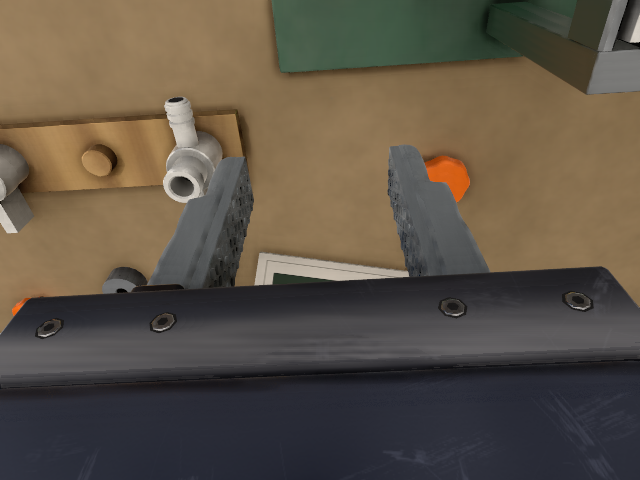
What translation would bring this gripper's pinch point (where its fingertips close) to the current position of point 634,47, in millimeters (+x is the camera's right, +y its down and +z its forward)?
(132, -55, 13)

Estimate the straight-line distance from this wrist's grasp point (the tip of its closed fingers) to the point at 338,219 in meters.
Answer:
0.25

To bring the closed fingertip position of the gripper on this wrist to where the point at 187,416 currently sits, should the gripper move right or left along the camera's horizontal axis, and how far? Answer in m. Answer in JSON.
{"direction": "left", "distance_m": 0.018}

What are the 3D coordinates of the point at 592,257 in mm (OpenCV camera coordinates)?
(286, 18, 439)

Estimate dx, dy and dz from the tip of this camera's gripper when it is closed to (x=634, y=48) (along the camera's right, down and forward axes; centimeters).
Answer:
(13.1, -5.4, 1.2)

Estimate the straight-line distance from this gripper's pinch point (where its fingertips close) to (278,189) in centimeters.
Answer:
23.3

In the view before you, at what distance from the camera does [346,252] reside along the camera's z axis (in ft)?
1.43

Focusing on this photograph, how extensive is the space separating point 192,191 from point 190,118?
0.176 ft

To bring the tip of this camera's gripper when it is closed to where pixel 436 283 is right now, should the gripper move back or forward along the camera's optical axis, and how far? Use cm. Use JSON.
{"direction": "back", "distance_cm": 8.6}

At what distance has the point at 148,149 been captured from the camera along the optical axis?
1.160ft

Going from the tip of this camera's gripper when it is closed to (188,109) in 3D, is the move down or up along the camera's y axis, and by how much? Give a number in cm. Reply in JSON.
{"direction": "up", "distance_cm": 7.0}

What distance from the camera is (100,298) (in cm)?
8.0

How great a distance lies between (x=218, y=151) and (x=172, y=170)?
5.4cm

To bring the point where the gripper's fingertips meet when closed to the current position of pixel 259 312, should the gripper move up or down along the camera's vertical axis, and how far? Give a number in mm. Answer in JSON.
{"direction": "down", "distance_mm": 38}

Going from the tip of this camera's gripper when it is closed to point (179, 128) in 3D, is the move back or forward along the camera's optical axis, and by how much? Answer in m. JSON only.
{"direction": "forward", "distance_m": 0.144}

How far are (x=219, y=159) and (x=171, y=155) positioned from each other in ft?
0.13

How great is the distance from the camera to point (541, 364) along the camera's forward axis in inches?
2.51

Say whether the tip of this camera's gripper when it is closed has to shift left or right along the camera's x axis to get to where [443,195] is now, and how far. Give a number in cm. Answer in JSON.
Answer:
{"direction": "right", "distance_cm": 3.7}

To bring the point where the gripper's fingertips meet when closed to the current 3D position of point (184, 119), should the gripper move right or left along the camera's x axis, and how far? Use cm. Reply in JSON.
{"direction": "left", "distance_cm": 9.8}

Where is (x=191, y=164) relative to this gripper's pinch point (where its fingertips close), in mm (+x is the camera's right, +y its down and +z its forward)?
(-94, -30, 147)
